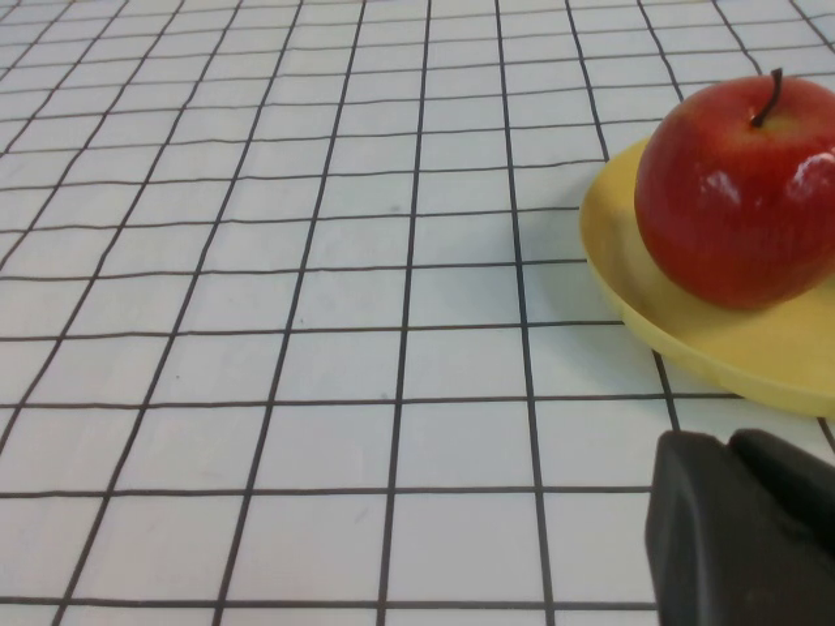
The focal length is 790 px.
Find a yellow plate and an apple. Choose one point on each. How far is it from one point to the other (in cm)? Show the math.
Yellow plate: at (773, 357), depth ≈ 28.9 cm
Apple: at (735, 185), depth ≈ 26.2 cm
Offset across the image ≈ 6.3 cm
Depth offset = 28.9 - 26.2 = 2.7 cm
Straight-line distance = sqrt(offset across the image^2 + depth offset^2) = sqrt(6.3^2 + 2.7^2) = 6.9 cm
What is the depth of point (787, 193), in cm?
25.5
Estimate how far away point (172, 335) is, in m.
0.332
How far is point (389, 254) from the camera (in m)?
0.360
